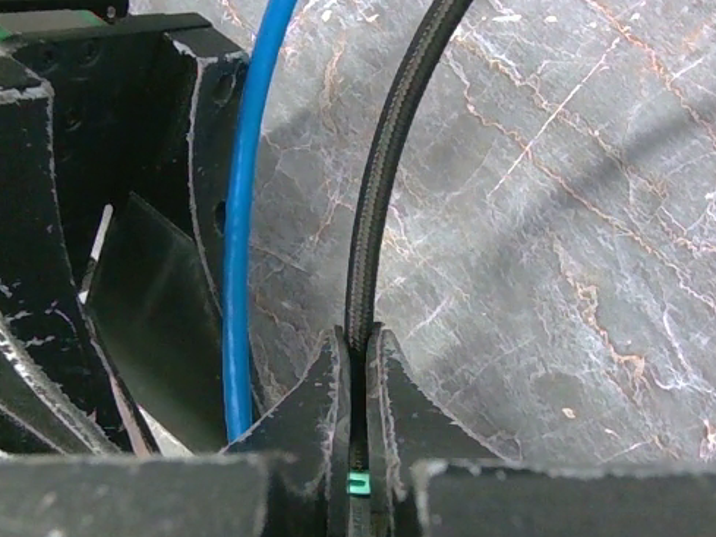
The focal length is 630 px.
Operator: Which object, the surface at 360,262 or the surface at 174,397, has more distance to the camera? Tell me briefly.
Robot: The surface at 174,397 lies farther out.
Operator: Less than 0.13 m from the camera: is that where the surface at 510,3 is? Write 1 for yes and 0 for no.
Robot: 0
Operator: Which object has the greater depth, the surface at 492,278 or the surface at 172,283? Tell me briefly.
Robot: The surface at 492,278 is farther.
